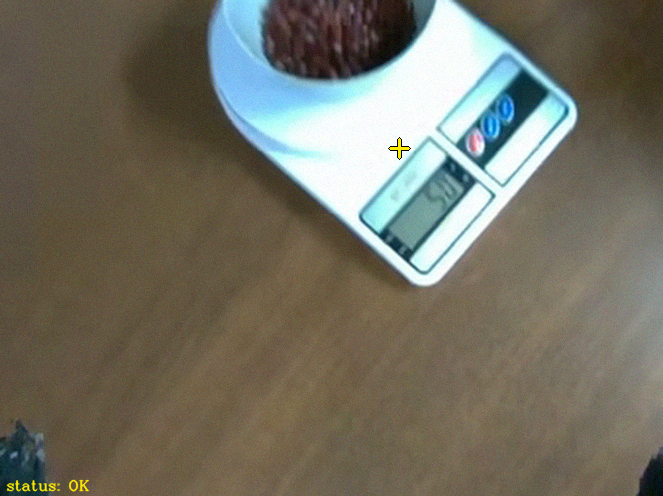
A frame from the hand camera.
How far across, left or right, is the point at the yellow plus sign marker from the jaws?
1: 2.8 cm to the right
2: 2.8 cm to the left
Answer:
1
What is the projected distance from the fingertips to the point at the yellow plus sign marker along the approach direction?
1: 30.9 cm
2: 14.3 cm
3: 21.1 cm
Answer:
1
